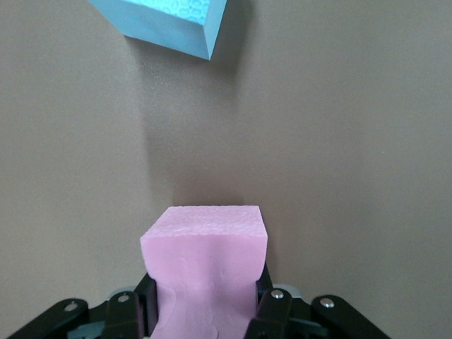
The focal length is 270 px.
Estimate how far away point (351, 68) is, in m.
0.176
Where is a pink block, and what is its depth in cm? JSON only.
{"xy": [203, 251], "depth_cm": 12.1}
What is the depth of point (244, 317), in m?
0.125
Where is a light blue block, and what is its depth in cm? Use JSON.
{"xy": [184, 26], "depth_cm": 12.5}
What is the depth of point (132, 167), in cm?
18.5
